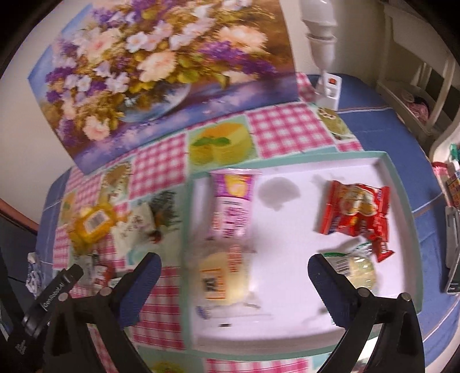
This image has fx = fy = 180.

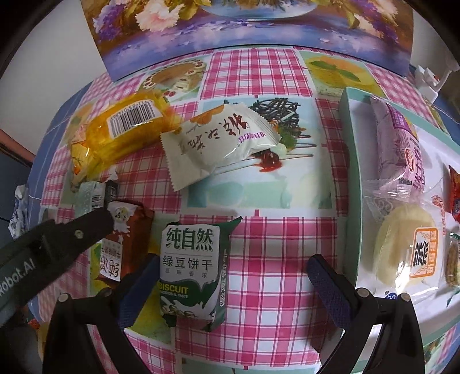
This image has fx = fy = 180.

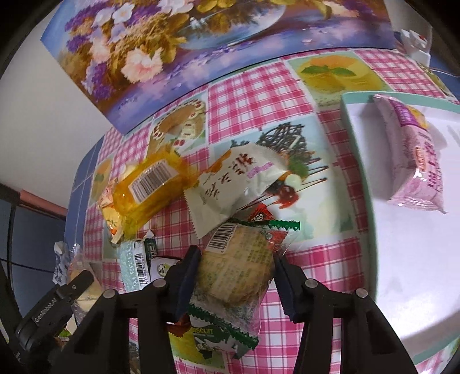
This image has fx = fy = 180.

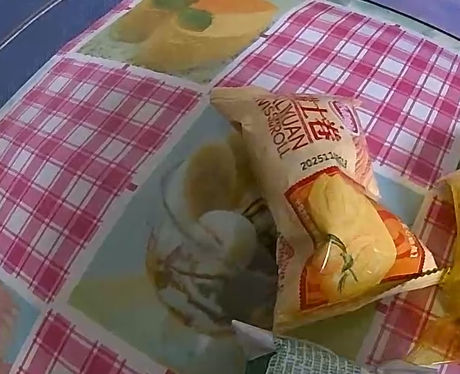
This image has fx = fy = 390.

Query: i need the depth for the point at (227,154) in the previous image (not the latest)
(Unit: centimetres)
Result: Estimated at 15 centimetres.
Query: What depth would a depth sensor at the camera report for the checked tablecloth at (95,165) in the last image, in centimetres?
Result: Roughly 18 centimetres.
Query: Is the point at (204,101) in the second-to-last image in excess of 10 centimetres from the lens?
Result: Yes
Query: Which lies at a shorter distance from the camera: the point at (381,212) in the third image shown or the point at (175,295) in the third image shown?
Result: The point at (175,295) in the third image shown is the nearer one.
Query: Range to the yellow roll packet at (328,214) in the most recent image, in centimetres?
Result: Maybe 11 centimetres.
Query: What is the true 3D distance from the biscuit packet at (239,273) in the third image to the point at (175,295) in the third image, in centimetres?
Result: They're about 3 centimetres apart.
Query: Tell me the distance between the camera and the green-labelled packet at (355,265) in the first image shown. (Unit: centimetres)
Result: The camera is 14 centimetres from the green-labelled packet at (355,265) in the first image shown.
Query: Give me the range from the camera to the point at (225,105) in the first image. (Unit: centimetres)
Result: I'd say 30 centimetres.
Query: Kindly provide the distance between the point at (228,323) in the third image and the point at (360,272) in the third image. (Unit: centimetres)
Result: approx 10 centimetres
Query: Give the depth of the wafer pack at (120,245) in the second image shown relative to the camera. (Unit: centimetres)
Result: It's about 11 centimetres away.
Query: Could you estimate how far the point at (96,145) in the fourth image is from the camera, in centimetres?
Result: I'd say 19 centimetres.
